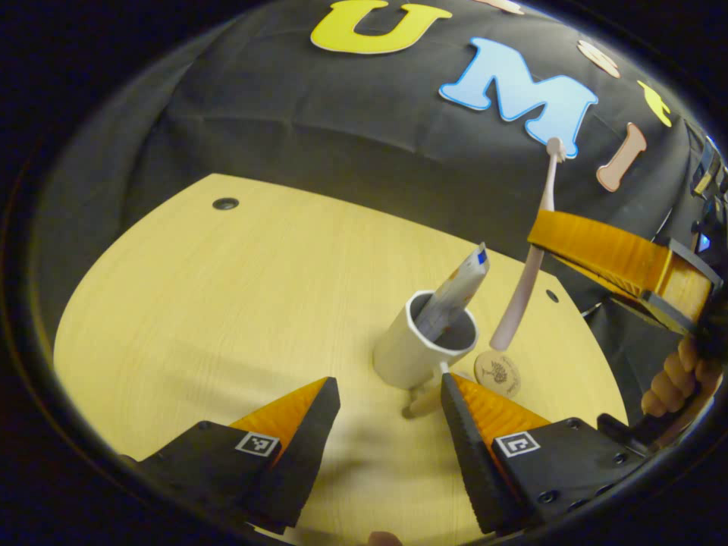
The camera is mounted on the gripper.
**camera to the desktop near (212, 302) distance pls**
Roughly 28.4 centimetres.

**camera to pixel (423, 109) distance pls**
Roughly 43.8 centimetres.

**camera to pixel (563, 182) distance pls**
Roughly 43.8 centimetres.

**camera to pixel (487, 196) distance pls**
Roughly 55.3 centimetres.

